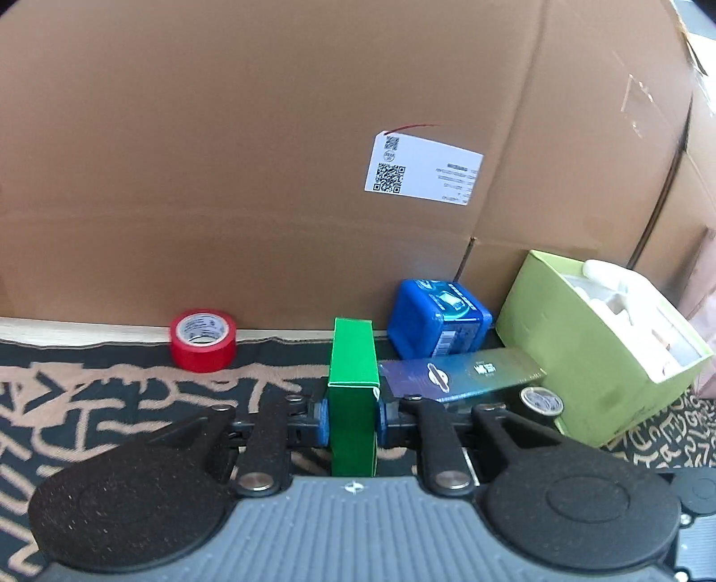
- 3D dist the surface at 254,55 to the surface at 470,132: 14 cm
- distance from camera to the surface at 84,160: 13 cm
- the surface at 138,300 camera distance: 20 cm
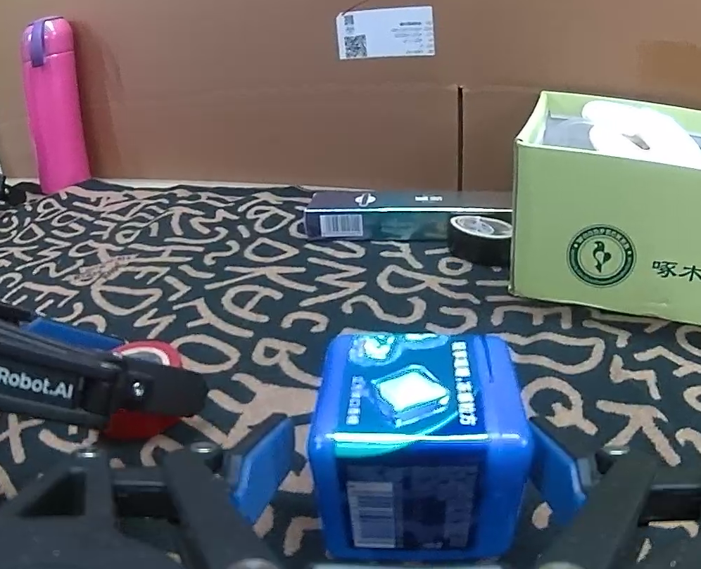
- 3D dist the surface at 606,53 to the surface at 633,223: 18 cm
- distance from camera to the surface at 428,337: 15 cm
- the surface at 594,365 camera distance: 22 cm
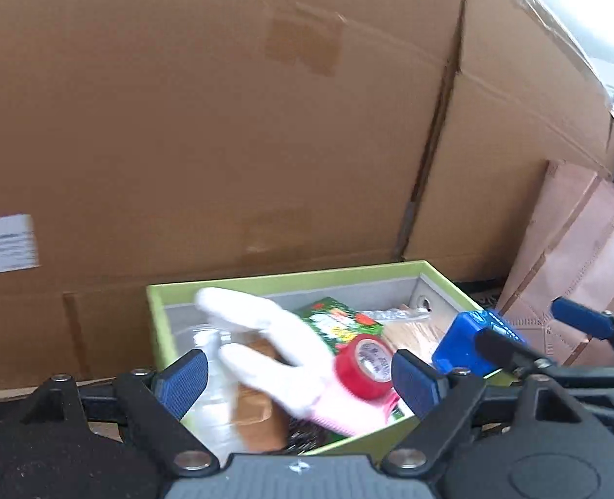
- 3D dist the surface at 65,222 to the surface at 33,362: 13 cm
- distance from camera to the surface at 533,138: 43 cm
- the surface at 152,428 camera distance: 7 cm
